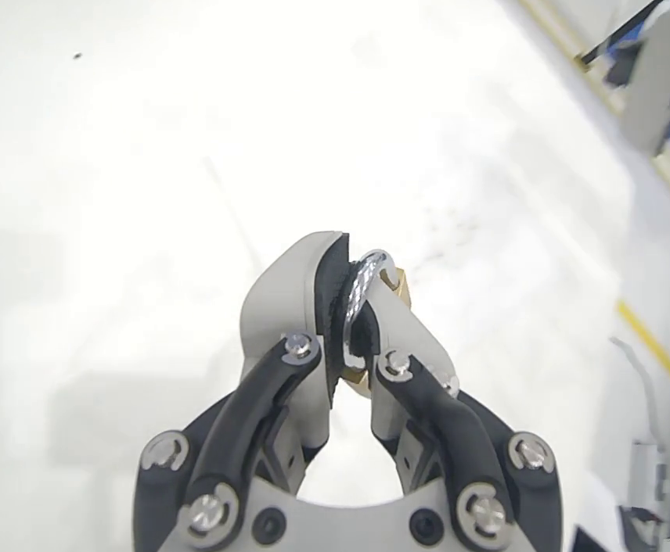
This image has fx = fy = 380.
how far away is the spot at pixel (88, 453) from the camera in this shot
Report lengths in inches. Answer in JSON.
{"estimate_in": 6.7}
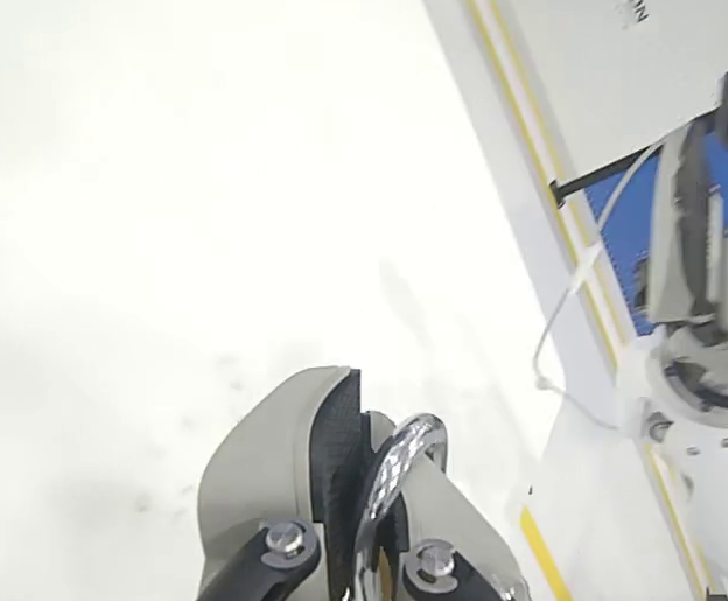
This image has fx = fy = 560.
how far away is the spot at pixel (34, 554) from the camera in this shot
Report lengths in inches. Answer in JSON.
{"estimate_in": 7.2}
